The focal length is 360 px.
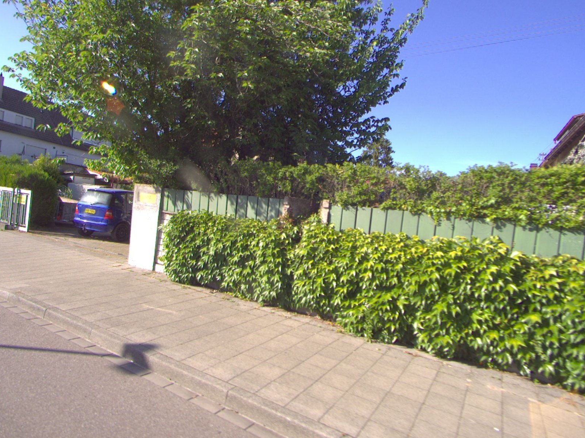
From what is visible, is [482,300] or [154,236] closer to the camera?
[482,300]

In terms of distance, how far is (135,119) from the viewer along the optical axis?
23.3 feet

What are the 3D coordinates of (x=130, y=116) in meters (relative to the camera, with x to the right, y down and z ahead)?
(-3.48, -2.12, 7.68)

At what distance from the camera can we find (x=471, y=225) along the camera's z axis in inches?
179

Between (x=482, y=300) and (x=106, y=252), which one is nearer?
(x=482, y=300)

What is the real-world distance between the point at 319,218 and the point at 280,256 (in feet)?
2.62

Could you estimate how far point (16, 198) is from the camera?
10821 millimetres

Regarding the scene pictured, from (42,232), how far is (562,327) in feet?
43.3

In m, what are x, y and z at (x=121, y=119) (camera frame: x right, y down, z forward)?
(-3.54, -1.99, 7.42)

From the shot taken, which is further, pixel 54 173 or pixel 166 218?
pixel 54 173

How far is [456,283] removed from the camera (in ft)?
14.2

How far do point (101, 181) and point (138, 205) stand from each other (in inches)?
685

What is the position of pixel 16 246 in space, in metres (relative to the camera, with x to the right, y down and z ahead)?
(-6.76, 0.65, 8.57)

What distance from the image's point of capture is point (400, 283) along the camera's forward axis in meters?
4.67

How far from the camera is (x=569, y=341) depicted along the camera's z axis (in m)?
3.71

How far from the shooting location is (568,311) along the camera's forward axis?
3.75 metres

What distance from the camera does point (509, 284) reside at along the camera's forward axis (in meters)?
4.10

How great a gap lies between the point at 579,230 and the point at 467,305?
1.38 m

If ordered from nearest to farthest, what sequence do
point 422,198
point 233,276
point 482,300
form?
point 482,300, point 422,198, point 233,276

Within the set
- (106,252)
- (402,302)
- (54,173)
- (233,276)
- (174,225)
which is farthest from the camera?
(54,173)

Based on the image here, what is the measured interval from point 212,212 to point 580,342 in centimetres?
532

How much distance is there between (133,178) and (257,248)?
3.61 m

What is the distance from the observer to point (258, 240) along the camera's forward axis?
5.76 meters
